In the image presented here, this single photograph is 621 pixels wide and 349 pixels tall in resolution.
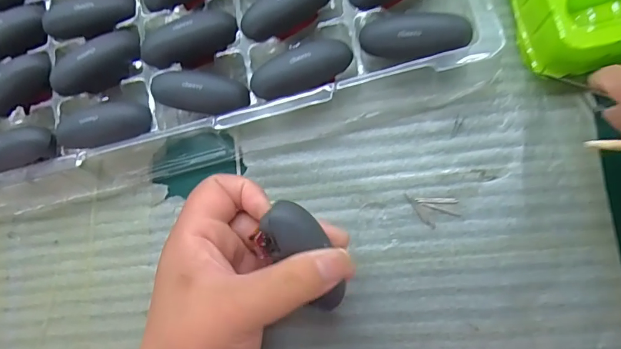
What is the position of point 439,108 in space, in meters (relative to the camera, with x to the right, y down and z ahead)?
(0.086, -0.044, 0.287)

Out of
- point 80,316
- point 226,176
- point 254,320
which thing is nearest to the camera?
point 254,320

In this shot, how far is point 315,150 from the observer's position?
0.969 ft

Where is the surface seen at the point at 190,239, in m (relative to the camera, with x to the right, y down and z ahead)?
(-0.061, 0.033, 0.221)

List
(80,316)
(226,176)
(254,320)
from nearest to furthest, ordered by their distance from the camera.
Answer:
1. (254,320)
2. (226,176)
3. (80,316)

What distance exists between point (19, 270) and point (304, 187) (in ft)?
0.735

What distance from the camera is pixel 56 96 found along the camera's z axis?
0.307 meters

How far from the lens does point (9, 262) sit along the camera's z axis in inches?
12.75

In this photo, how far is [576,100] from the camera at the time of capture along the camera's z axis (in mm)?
273

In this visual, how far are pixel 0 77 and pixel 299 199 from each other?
0.224 meters

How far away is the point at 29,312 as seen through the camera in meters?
0.316

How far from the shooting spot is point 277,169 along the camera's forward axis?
0.969 feet

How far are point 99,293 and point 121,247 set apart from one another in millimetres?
36

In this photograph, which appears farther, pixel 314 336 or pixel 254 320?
pixel 314 336

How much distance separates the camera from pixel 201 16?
28.6 cm

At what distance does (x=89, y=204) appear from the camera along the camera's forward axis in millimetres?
321

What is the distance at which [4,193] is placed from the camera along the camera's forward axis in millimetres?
319

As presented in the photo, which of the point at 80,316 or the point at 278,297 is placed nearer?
the point at 278,297

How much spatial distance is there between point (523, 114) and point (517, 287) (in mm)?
107

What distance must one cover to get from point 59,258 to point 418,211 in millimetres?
261

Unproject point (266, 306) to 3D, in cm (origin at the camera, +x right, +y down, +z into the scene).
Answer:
(-2.0, 6.0, 19.6)
